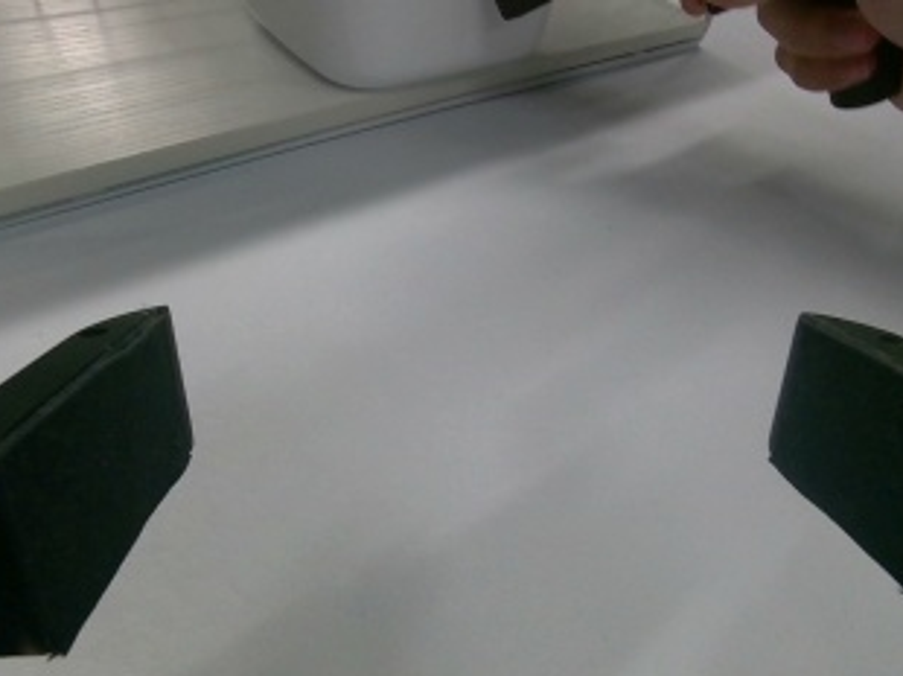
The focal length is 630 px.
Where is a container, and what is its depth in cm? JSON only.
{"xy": [403, 36], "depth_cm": 25.2}
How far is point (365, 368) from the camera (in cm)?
18.1
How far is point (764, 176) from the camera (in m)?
0.280
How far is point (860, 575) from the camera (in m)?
0.155
